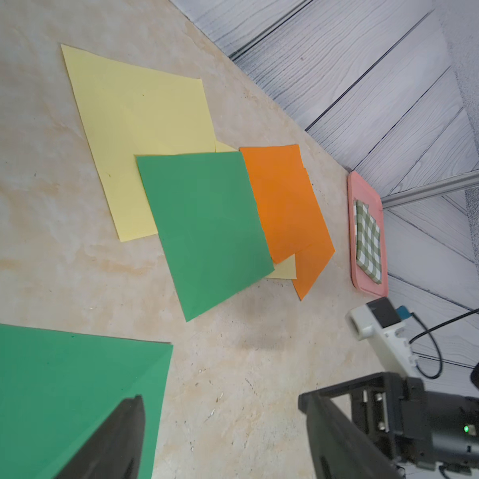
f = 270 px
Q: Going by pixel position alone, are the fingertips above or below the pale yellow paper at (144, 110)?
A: Below.
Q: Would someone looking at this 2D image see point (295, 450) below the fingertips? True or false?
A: True.
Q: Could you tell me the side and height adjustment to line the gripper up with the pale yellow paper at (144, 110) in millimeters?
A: Left 89 mm, then up 85 mm.
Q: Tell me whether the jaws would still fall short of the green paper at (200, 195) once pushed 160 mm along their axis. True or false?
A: True.
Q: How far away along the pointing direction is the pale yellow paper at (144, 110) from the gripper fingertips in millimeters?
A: About 300 mm.
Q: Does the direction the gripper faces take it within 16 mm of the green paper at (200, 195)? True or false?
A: False.
